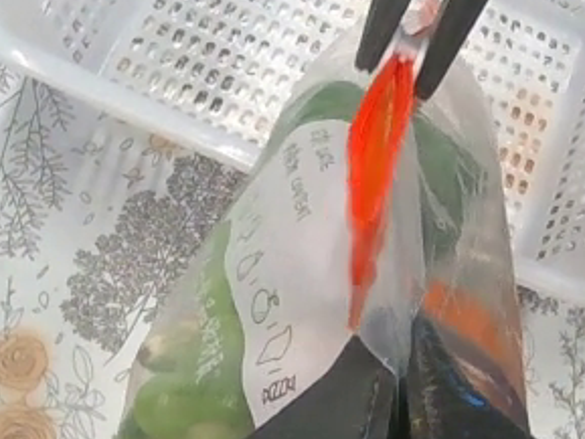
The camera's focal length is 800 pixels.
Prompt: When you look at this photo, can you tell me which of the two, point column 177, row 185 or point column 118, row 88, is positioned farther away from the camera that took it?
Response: point column 177, row 185

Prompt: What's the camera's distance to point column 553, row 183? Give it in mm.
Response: 481

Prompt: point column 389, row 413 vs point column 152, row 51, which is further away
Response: point column 152, row 51

